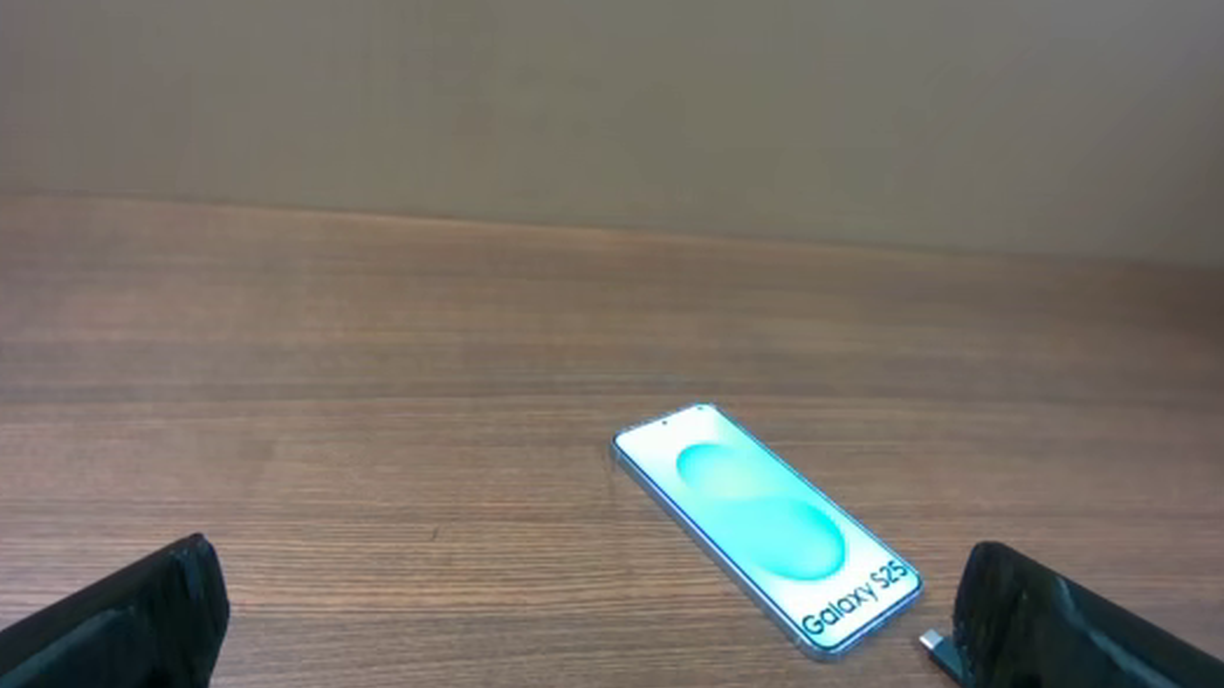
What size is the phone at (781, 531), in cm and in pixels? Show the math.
Physical size ≈ 14.3 cm
Endpoints: (666, 416), (876, 626)
Size in the image = √((876 − 666)² + (626 − 416)²) = 297 px
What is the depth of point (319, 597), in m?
0.291
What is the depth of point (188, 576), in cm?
8.6
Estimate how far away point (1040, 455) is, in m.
0.433
